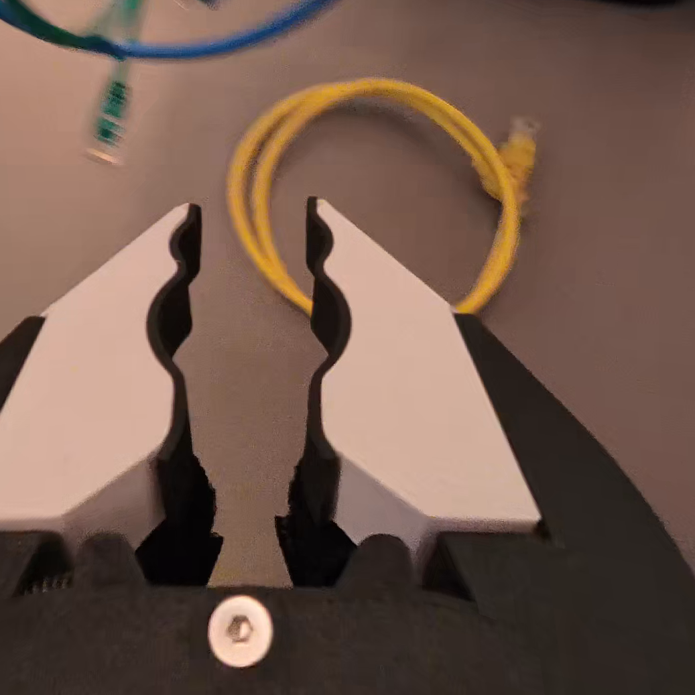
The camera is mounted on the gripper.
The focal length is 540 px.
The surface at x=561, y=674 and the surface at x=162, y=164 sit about 28.7 cm from each other.
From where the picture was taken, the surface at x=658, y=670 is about 6.2 cm away.
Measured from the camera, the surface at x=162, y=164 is 28.0 cm away.
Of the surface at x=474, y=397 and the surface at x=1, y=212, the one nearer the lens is the surface at x=474, y=397.
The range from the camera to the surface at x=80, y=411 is 7.4 cm.
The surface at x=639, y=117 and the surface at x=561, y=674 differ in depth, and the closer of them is the surface at x=561, y=674.
